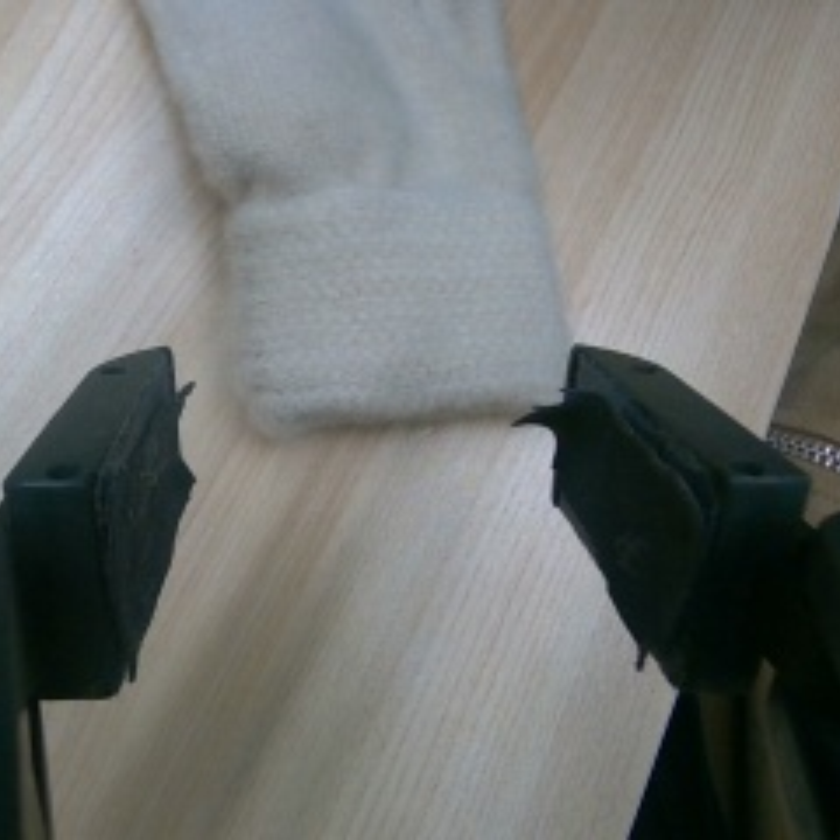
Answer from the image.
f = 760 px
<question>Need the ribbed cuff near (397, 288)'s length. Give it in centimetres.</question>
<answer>close to 7.5 cm</answer>
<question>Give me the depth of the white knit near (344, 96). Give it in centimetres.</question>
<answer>Around 17.1 cm.</answer>
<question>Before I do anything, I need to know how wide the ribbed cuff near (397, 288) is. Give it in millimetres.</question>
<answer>It measures about 52 mm.</answer>
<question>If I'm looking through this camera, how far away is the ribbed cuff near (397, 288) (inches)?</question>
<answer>6.6 in or so.</answer>
